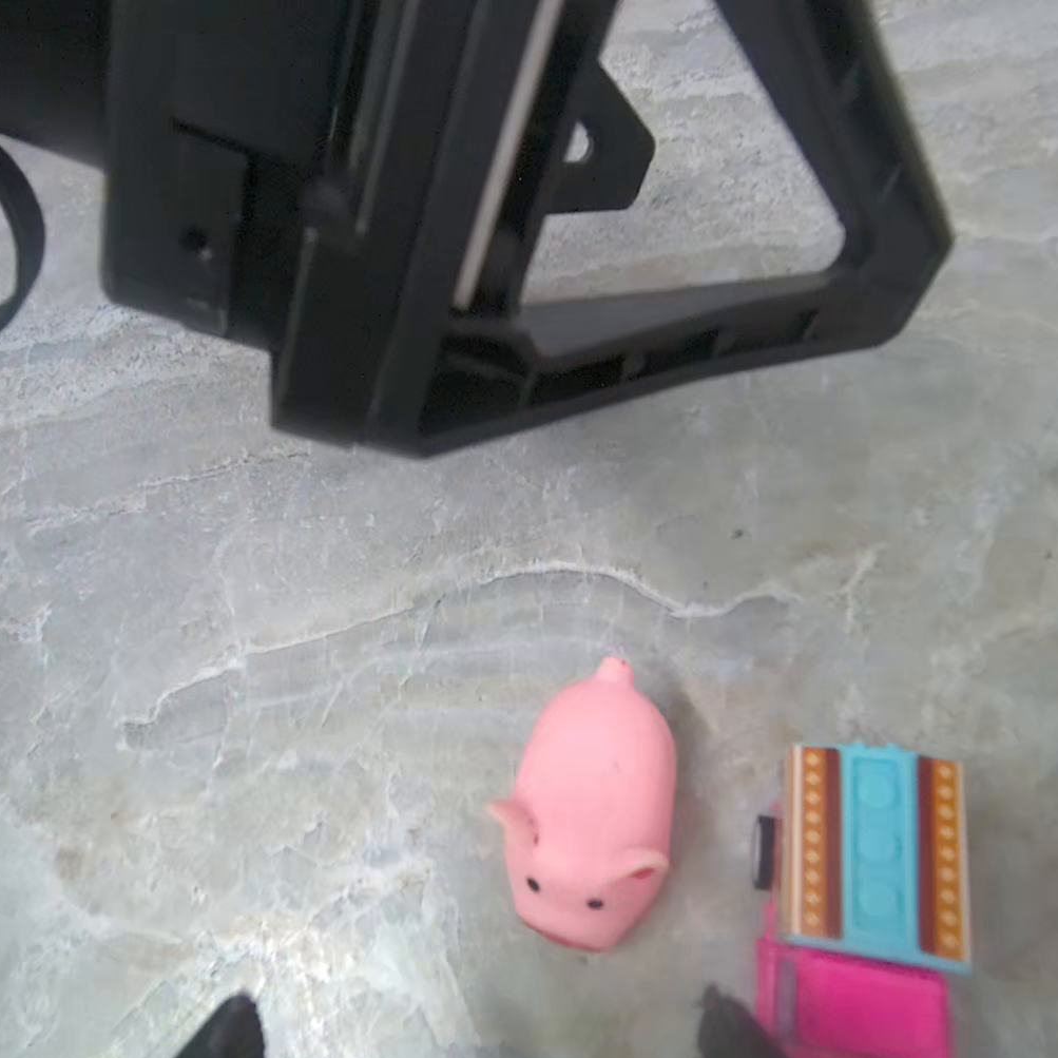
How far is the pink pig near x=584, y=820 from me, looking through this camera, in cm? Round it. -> 13 cm.
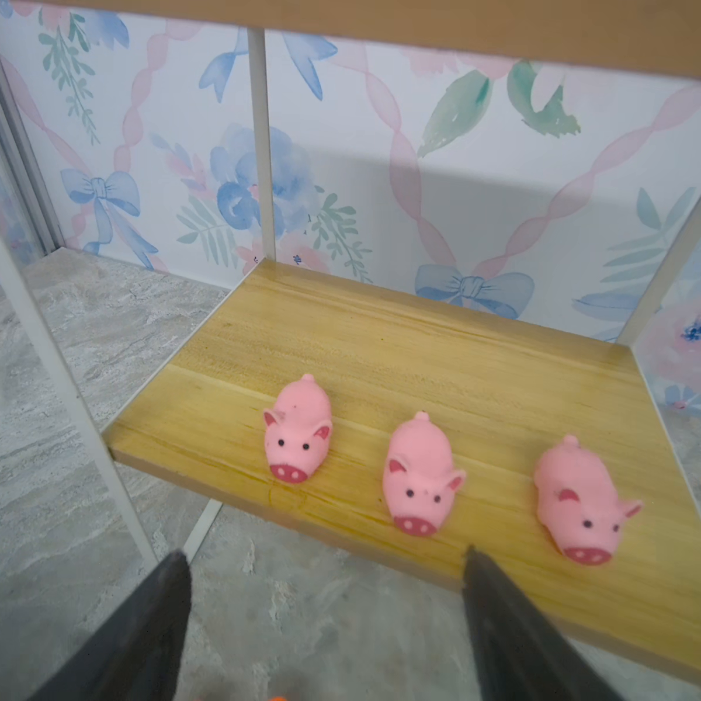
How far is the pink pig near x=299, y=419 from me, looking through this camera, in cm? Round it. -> 18 cm.
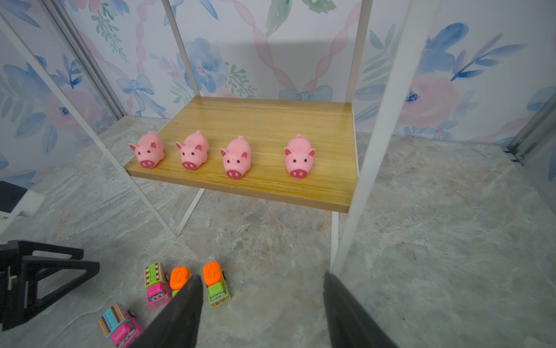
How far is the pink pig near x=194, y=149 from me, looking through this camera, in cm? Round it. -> 23 cm.
